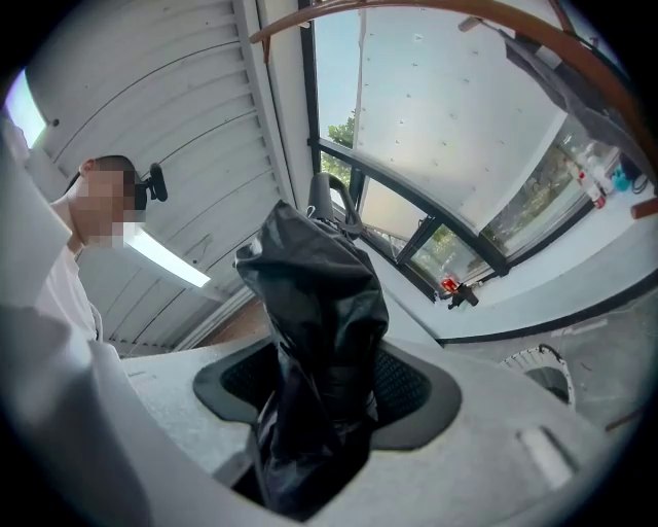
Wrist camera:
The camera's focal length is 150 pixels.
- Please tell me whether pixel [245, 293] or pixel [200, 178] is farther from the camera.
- pixel [245, 293]
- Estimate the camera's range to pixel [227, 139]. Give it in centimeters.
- around 113 centimetres
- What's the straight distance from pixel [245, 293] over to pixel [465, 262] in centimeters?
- around 320 centimetres
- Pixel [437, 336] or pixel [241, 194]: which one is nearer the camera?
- pixel [437, 336]
